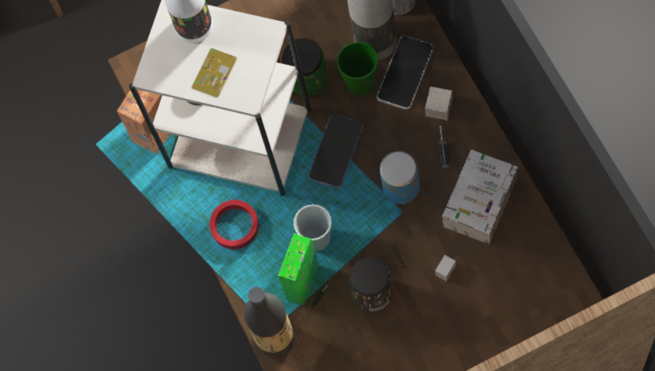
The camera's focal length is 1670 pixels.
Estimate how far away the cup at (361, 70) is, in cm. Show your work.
Actual span ≈ 11.0 cm
Endpoints: (348, 44), (371, 90)
Apparent span = √((371 - 348)² + (90 - 44)²) = 51 px
Distance from the camera = focal length × actual span / apparent span = 1670 × 11.0 / 51 = 360.2 cm
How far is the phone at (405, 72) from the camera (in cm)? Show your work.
Actual span ≈ 7.2 cm
Endpoints: (389, 66), (421, 79)
Apparent span = √((421 - 389)² + (79 - 66)²) = 35 px
Distance from the camera = focal length × actual span / apparent span = 1670 × 7.2 / 35 = 343.5 cm
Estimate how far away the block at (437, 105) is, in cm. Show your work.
Actual span ≈ 5.9 cm
Endpoints: (435, 118), (441, 89)
Apparent span = √((441 - 435)² + (118 - 89)²) = 30 px
Distance from the camera = focal length × actual span / apparent span = 1670 × 5.9 / 30 = 328.4 cm
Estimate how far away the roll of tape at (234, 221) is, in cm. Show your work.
Actual span ≈ 10.1 cm
Endpoints: (234, 200), (234, 249)
Apparent span = 249 - 200 = 49 px
Distance from the camera = focal length × actual span / apparent span = 1670 × 10.1 / 49 = 344.2 cm
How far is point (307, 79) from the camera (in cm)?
337.2
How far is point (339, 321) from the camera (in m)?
3.28
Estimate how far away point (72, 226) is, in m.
4.09
